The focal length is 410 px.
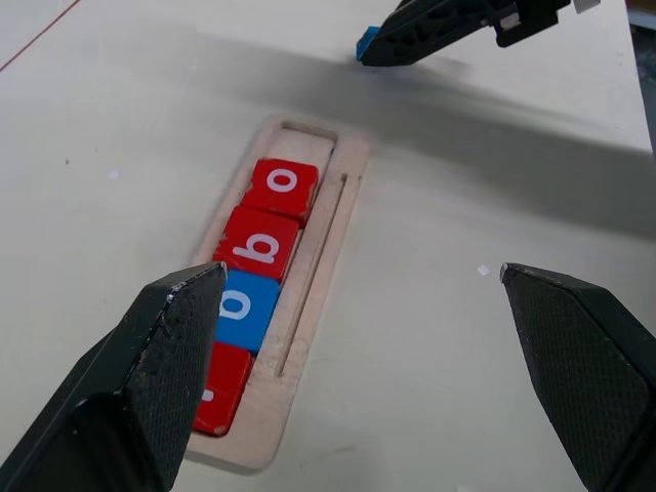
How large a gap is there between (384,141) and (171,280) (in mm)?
159

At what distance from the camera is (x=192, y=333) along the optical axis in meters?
0.08

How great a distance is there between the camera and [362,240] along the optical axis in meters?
0.18

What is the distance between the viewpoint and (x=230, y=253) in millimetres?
168

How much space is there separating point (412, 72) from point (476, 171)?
8.0 cm

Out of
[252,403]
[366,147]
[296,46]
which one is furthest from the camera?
[296,46]

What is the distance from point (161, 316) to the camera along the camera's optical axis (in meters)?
0.07

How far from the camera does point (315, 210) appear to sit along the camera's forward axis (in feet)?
0.61

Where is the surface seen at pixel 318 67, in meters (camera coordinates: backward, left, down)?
(-0.243, 0.006, -0.109)

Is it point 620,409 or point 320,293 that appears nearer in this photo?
point 620,409

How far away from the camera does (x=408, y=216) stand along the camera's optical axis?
0.626 feet

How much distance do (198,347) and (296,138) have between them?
15.0cm

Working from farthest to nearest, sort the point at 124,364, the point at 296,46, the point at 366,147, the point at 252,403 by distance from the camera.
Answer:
the point at 296,46
the point at 366,147
the point at 252,403
the point at 124,364

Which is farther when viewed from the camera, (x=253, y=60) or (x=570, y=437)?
(x=253, y=60)

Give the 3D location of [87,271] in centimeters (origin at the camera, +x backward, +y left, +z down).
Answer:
(-16.9, 10.1, 1.0)

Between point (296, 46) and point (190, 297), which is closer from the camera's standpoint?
point (190, 297)

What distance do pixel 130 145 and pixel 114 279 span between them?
7.6 cm

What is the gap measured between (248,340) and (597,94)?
0.26 m

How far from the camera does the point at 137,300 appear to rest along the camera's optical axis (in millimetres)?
71

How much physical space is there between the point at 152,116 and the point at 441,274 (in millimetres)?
170

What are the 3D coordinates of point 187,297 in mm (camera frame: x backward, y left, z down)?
(-78, 27, 10)

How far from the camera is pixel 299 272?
0.17 m

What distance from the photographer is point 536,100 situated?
0.795 ft
